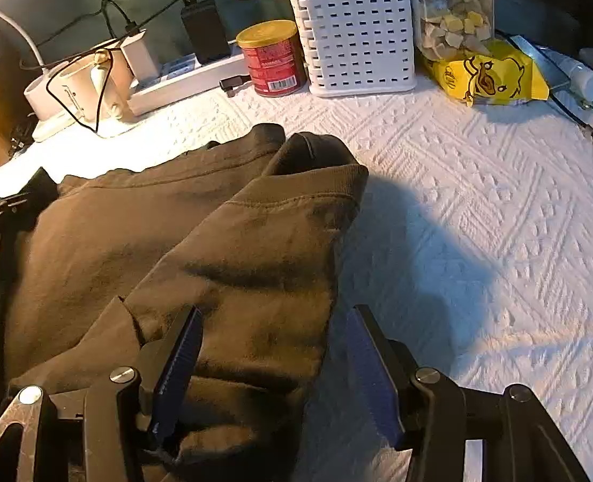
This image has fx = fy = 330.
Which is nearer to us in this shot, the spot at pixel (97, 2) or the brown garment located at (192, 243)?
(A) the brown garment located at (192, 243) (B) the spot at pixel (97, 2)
A
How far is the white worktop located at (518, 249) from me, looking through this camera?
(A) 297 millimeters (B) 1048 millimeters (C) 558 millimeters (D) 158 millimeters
D
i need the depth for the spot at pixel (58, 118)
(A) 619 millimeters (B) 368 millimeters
B
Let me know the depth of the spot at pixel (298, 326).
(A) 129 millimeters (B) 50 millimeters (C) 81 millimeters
A
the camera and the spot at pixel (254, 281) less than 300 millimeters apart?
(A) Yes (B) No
A
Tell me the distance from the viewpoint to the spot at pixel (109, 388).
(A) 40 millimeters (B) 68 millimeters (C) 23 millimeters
B
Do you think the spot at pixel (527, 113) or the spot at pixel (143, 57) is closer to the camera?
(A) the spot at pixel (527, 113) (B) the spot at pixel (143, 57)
A
